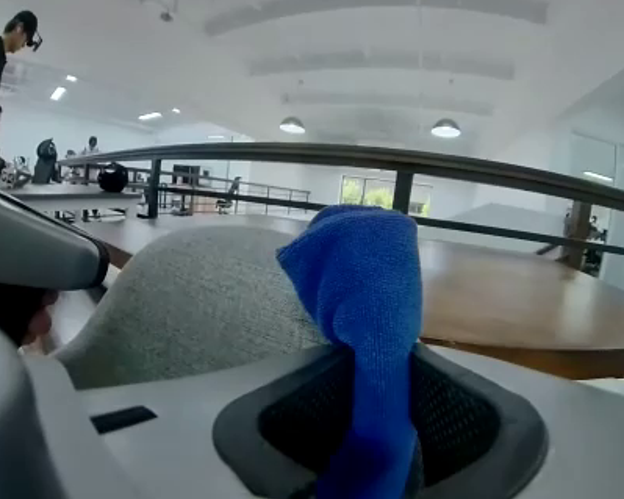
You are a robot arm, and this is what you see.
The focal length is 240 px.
I'm trying to tell which is farther from the camera, the blue cloth at column 355, row 297 or the surface at column 588, row 208.
The surface at column 588, row 208, by depth.

What distance is the dark railing at column 426, row 161 from the camera at in cm?
The camera is 67.1 centimeters from the dark railing at column 426, row 161.

The surface at column 393, row 93 is further than the surface at column 280, row 337 by how much in cm?
Around 404.2 centimeters, I think.

How far off is the surface at column 426, row 50 from whoever took this picture in cm?
Somewhere near 285.9 centimeters.

